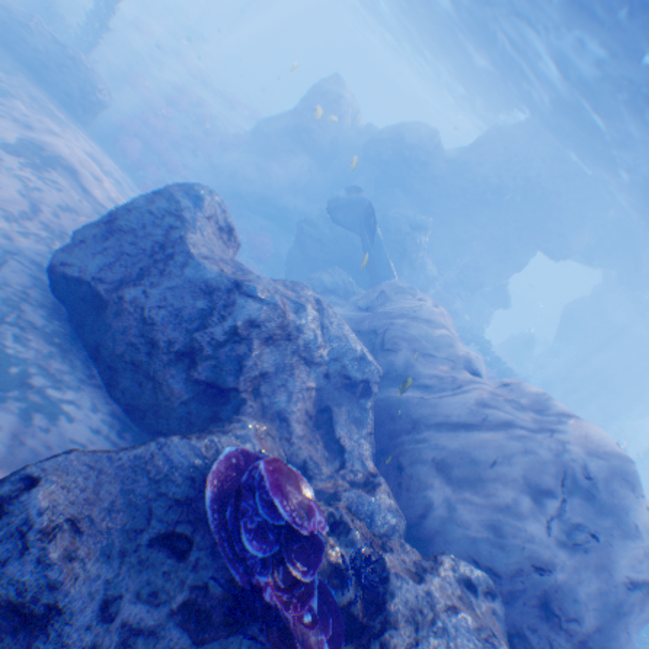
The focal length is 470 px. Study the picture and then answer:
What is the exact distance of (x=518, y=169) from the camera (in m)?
26.0

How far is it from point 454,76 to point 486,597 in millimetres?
37174

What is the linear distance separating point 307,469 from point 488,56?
2477 cm

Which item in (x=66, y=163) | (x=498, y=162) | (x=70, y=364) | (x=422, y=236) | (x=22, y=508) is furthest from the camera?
(x=498, y=162)

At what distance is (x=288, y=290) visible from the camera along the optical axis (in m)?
8.95

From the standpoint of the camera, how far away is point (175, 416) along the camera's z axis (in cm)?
688

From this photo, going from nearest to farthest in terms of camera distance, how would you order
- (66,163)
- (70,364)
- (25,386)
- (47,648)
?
(47,648) → (25,386) → (70,364) → (66,163)

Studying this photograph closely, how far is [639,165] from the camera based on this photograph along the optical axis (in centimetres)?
1833

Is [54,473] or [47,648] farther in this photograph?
[54,473]

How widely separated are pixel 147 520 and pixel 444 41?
32.4 meters

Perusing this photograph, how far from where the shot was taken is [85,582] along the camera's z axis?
13.1 ft

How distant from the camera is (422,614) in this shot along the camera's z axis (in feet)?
15.9

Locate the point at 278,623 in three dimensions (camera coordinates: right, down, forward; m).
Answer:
(-0.39, 2.66, 4.09)

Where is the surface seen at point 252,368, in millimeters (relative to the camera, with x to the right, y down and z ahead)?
(-1049, 682, 7123)

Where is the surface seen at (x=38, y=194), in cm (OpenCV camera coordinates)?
(-591, -270, 1050)

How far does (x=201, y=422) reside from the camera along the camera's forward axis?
684cm

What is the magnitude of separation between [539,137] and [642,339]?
18.7 m

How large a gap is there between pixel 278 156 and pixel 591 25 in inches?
664

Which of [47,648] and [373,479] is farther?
[373,479]

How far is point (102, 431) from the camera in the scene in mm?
6574

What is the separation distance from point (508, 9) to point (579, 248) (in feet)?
51.7

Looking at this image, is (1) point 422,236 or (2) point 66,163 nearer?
(2) point 66,163

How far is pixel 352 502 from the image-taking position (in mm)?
6001
